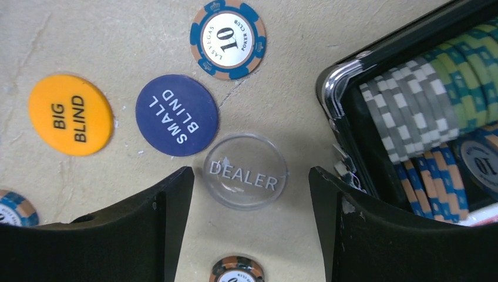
how much left or right till im lined up with the orange BIG BLIND button
10.5 cm left
The orange BIG BLIND button: how far in front of the fingers, along the direction the hand points?
2.6 cm
